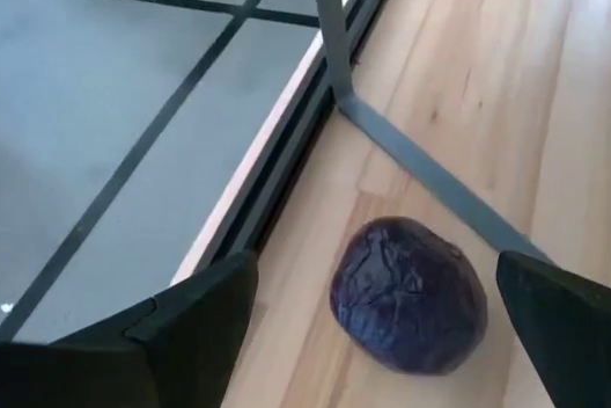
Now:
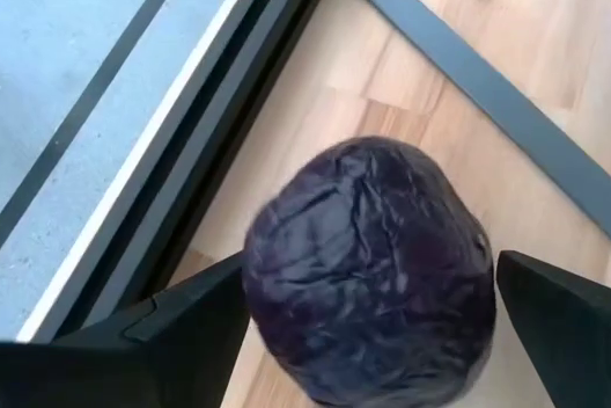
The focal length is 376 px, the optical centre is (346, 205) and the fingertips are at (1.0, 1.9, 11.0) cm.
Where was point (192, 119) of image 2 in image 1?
[247, 207]
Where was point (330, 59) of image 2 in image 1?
[333, 166]
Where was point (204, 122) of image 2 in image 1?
[255, 208]
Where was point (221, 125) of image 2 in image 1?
[265, 211]
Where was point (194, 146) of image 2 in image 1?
[249, 225]
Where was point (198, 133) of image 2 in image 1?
[251, 217]
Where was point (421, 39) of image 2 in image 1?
[393, 150]
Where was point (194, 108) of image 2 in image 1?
[249, 199]
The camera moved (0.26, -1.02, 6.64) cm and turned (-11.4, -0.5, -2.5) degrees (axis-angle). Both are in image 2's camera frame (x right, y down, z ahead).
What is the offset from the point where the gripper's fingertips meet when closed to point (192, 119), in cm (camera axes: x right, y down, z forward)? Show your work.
In image 1: (247, 207)
Lens distortion: small
Corrected for the turn = (247, 207) rotated by (11.4, 0.5, 2.5) degrees = (250, 127)
Shift in x = 250 - 192 = 58 px
Pixels from centre = 250 - 346 = -96 px
Depth = (focal length * move right - pixels from centre * move ahead) / shift = (376 * 0.26 - (-96) * 6.64) / 58 = (97.76 - (-637.44)) / 58 = 735.2 / 58 = 12.7 cm
Right of the camera = (x - centre x) * depth / focal length = (192 - 346) * 12.7 / 376 = -5.2 cm
Down from the camera = (y - centre y) * depth / focal length = (119 - 205) * 12.7 / 376 = -2.9 cm
From the fingertips = (right, down, depth) - fingertips = (-5.2, -2.9, 12.7) - (1.0, 1.9, 11.0) = (-6.2, -4.8, 1.7) cm
Between the fingers? no
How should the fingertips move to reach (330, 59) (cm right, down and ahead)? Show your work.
In image 1: (333, 166)
Lens distortion: small
Corrected for the turn = (333, 166) rotated by (11.4, 0.5, 2.5) degrees = (339, 87)
Shift in y = 87 - 59 = 28 px
Pixels from centre = 87 - 205 = -118 px
Depth = (focal length * move down - pixels from centre * move ahead) / shift = (376 * (-1.02) - (-118) * 6.64) / 28 = (-383.52 - (-783.52)) / 28 = 400 / 28 = 14.3 cm
Right of the camera = (x - centre x) * depth / focal length = (330 - 346) * 14.3 / 376 = -0.6 cm
Down from the camera = (y - centre y) * depth / focal length = (59 - 205) * 14.3 / 376 = -5.6 cm
From the fingertips = (right, down, depth) - fingertips = (-0.6, -5.6, 14.3) - (1.0, 1.9, 11.0) = (-1.6, -7.5, 3.3) cm
Between the fingers? no
